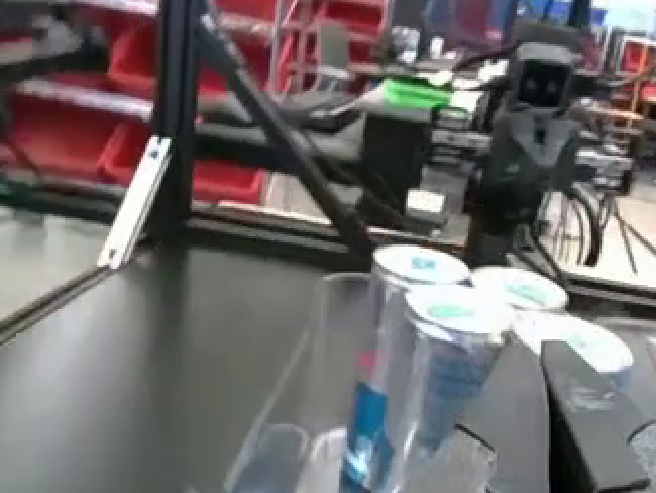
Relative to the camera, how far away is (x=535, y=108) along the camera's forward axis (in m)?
0.541

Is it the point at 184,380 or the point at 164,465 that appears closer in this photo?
the point at 164,465

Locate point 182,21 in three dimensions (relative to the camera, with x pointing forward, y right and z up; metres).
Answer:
(0.710, -0.141, 0.227)

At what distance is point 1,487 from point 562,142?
1.407 feet

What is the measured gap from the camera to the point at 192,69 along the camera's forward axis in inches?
28.78

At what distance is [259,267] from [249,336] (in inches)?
6.35

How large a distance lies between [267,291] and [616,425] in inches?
23.15

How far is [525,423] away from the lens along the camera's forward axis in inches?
2.98

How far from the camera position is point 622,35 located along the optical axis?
15.012ft

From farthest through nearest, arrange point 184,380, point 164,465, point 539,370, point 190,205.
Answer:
point 190,205 > point 184,380 > point 164,465 > point 539,370

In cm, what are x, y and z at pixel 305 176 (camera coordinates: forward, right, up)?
(72.6, -2.0, 7.4)

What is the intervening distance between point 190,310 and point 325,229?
9.94 inches

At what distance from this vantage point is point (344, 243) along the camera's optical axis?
0.768 metres

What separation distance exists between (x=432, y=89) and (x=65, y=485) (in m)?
0.890

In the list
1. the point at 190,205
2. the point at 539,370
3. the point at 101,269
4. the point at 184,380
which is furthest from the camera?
the point at 190,205

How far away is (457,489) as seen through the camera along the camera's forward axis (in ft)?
0.197

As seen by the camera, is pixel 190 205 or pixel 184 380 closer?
pixel 184 380

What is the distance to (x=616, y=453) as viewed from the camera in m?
0.064

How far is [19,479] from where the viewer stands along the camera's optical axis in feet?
1.211

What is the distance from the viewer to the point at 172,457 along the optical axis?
0.395 metres

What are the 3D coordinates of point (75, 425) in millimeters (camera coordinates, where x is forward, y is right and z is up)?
(417, -144, -105)
